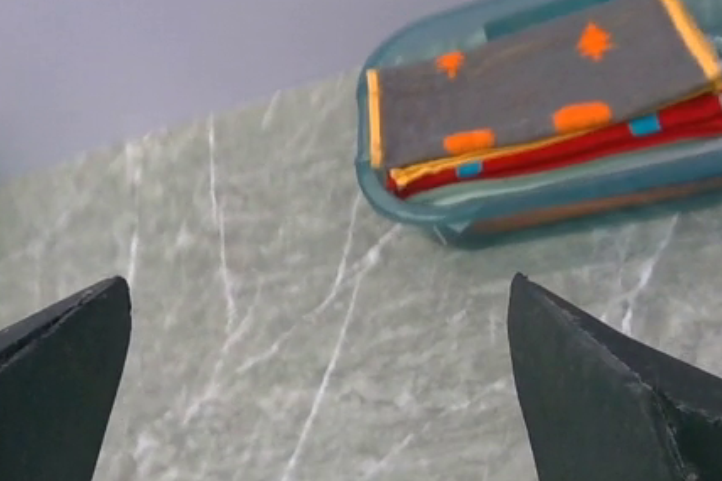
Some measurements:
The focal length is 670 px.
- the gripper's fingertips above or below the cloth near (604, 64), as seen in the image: Below.
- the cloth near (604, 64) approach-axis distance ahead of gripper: 0.331 metres.
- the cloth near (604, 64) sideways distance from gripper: Right by 0.206 metres.
